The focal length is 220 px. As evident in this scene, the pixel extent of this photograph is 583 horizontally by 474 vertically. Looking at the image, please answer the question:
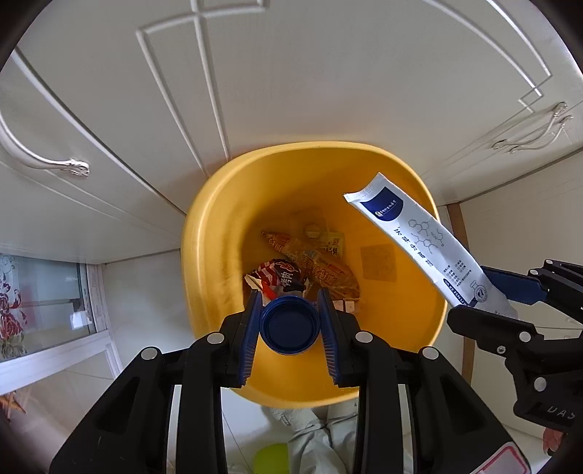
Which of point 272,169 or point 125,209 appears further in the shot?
point 125,209

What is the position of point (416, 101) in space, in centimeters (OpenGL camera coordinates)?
(8.7, 9.5, -11.5)

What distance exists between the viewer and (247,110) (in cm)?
11.4

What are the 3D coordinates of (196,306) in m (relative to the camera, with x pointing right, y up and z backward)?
(-0.062, -0.044, -0.138)

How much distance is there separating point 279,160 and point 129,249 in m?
0.446

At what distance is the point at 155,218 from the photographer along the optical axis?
10.51 inches

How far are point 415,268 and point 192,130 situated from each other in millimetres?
235

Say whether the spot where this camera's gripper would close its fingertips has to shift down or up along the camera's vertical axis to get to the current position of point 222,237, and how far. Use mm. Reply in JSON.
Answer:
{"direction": "up", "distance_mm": 37}

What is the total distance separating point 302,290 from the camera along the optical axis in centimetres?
31.8

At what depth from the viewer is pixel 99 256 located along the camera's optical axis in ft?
1.338

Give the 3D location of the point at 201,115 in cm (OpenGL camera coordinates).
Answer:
(-5.1, 7.2, -10.9)

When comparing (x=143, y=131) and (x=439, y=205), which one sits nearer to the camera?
(x=143, y=131)

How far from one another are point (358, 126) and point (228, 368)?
0.557ft

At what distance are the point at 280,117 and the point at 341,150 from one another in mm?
64

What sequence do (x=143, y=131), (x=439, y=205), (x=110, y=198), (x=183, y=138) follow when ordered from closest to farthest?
(x=143, y=131) < (x=183, y=138) < (x=110, y=198) < (x=439, y=205)

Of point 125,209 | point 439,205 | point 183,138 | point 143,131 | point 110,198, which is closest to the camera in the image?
point 143,131

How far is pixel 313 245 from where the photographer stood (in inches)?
14.14

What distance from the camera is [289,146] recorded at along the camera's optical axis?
0.158 m

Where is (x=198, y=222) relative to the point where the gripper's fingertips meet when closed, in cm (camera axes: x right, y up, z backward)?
(-6.1, 4.7, -1.2)

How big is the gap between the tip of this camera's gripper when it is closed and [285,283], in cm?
19.1

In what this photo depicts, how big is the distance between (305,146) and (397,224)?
0.288 ft

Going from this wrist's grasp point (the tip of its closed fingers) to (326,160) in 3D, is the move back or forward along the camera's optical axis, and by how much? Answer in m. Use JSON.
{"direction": "forward", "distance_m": 0.055}

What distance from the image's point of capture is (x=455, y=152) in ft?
0.666

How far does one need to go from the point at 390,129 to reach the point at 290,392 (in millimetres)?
226

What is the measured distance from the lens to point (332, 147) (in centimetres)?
16.3

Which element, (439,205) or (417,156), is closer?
(417,156)

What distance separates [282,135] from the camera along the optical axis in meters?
0.149
